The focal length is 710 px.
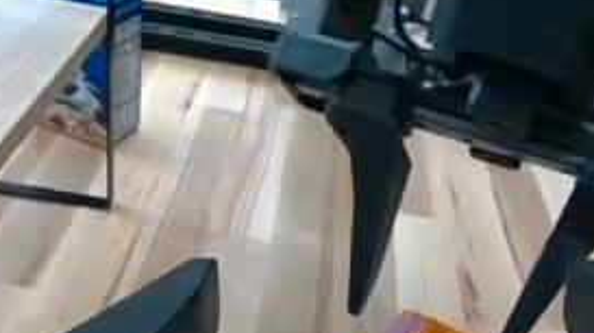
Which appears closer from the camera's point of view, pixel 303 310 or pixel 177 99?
pixel 303 310

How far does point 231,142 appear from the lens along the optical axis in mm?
590

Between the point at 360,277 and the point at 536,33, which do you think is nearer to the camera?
the point at 536,33

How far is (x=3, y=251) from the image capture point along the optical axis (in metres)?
0.452

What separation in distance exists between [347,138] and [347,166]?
31.9 centimetres

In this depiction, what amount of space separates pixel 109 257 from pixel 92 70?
144 mm

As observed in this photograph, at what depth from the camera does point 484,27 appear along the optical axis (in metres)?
0.208

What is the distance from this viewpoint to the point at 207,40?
701mm

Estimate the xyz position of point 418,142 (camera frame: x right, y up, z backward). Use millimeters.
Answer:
(111, 22, -634)

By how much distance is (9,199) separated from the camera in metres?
0.495

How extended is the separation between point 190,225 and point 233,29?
11.86 inches

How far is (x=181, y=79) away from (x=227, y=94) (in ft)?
0.156

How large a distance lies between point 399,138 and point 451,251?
27.0 centimetres

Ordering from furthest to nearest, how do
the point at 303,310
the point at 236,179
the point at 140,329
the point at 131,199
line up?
the point at 236,179
the point at 131,199
the point at 303,310
the point at 140,329

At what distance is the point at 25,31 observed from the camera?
0.381 m

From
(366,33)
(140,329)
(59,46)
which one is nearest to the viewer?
(140,329)

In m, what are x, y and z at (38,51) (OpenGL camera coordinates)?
(-0.131, 0.058, -0.365)

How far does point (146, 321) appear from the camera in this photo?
83mm

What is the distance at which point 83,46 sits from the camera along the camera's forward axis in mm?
384

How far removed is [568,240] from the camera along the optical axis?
24.1 cm

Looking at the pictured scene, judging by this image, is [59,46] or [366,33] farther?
[366,33]

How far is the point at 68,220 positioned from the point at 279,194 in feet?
0.498

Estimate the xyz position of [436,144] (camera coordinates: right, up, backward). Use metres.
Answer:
(0.127, 0.020, -0.634)
